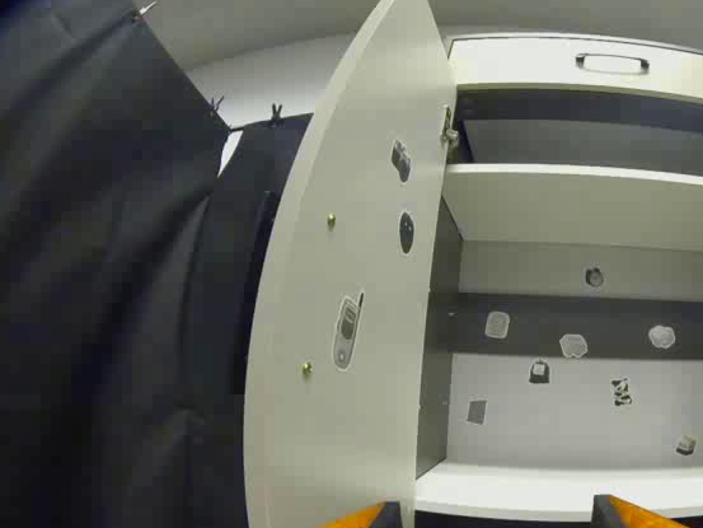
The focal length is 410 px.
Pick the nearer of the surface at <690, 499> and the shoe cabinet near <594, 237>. That's the surface at <690, 499>.
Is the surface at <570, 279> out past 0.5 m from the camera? yes
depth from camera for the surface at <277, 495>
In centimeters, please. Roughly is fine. The depth is 17 cm.
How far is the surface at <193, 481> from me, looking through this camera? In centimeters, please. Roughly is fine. Roughly 89 cm.
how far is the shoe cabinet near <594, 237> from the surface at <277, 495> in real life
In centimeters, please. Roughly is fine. It's about 65 cm.
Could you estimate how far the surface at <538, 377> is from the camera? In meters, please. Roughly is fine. Around 0.59 m.
